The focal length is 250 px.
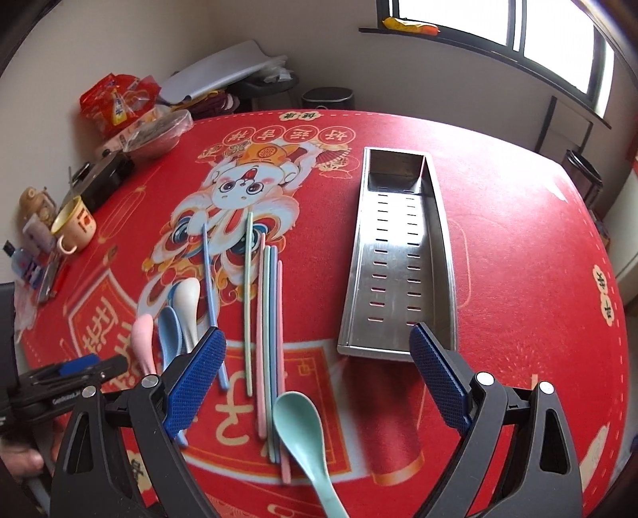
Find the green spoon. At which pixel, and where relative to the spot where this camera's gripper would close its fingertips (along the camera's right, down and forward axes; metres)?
(297, 418), offset (-0.014, 0.087, 0.040)

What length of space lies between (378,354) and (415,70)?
1239 millimetres

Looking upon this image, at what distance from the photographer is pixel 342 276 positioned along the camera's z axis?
255 mm

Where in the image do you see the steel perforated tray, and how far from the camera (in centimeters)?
(449, 279), 19.4 centimeters

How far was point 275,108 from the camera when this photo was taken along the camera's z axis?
3.580 feet

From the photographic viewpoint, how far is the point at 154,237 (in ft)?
1.061

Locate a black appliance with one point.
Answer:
(106, 175)

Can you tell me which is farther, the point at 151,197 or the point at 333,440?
the point at 151,197

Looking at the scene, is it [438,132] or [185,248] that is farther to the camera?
[438,132]

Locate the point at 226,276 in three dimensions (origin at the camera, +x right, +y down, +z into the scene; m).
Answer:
(-0.100, 0.014, 0.269)

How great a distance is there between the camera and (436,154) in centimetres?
36.8

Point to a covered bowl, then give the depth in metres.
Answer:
(160, 132), 0.435 metres

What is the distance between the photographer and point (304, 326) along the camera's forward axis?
22.8 centimetres

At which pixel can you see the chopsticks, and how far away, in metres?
(267, 311), 0.235 metres

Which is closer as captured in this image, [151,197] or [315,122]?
[151,197]

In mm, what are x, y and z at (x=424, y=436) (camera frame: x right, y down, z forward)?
(94, 147, 157)

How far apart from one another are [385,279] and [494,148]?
0.438 metres

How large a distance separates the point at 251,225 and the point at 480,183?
36.2 centimetres

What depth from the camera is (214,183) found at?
0.377m

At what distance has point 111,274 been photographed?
11.58 inches

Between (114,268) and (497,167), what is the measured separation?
0.697m

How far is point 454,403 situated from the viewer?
68 mm

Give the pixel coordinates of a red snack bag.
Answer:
(114, 102)
